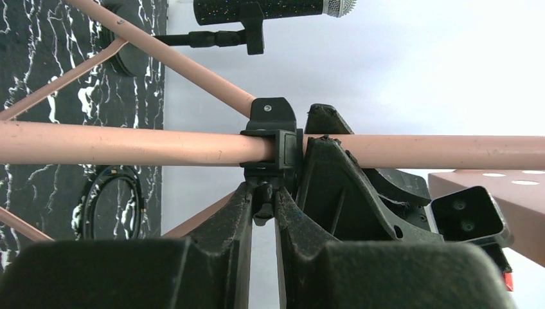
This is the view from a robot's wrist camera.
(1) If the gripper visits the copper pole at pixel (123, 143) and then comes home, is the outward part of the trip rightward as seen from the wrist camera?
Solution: no
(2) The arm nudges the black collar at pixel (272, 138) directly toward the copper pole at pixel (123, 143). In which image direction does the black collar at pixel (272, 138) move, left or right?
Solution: left
